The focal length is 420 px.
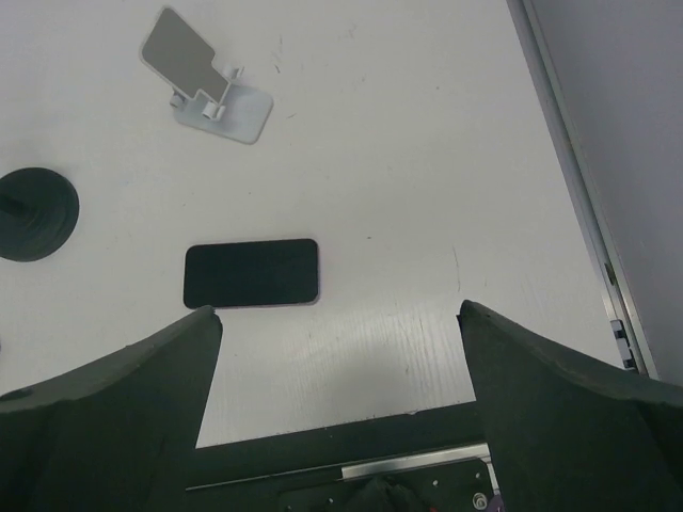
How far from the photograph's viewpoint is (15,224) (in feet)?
1.507

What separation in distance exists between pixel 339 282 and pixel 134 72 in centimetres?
36.9

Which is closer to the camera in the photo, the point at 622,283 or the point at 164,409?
the point at 164,409

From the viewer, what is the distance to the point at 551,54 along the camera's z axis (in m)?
0.493

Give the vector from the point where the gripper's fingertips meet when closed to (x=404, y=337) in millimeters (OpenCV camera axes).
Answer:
(64, 59, 271)

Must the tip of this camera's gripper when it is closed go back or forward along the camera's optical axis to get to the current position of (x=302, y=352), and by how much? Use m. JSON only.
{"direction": "forward", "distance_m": 0.275}

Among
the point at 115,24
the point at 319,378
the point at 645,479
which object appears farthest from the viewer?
the point at 115,24

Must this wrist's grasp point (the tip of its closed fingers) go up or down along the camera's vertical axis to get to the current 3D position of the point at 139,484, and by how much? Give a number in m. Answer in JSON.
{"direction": "down", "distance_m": 0.031}

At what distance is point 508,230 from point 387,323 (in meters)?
0.161

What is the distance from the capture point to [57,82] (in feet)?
1.690

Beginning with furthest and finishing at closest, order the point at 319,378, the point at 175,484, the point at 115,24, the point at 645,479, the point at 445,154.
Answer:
the point at 115,24
the point at 445,154
the point at 319,378
the point at 175,484
the point at 645,479

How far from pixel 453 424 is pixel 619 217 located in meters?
0.280

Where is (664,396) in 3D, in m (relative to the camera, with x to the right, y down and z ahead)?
(0.049, 0.021, 0.063)

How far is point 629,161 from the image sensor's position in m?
0.421

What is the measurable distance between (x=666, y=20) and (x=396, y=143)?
254mm

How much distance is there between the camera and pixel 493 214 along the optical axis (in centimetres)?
44.3

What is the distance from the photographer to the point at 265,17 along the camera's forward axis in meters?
0.518

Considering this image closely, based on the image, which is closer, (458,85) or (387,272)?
(387,272)

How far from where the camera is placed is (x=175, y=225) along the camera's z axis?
46.4cm

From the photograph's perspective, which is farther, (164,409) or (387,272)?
(387,272)

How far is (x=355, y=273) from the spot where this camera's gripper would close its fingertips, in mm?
290

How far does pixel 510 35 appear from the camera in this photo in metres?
0.490

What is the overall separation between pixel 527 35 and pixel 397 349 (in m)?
0.410

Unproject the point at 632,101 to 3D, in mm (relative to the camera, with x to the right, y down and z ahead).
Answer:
(283, -156, 402)

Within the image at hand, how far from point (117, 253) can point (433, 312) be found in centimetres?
35.1

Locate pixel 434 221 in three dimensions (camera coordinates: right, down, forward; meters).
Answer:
(0.099, -0.043, 0.446)

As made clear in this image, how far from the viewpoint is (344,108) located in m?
0.483
